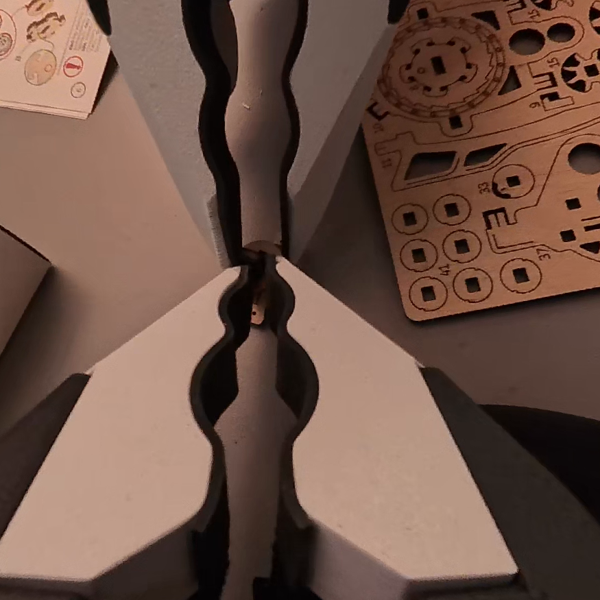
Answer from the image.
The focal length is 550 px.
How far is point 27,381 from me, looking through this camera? about 174mm
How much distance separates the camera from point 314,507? about 72mm
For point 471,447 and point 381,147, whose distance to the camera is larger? point 381,147
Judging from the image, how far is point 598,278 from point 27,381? about 172mm
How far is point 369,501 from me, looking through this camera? about 73mm
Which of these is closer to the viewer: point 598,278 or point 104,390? point 104,390
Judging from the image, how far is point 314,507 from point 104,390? about 41mm
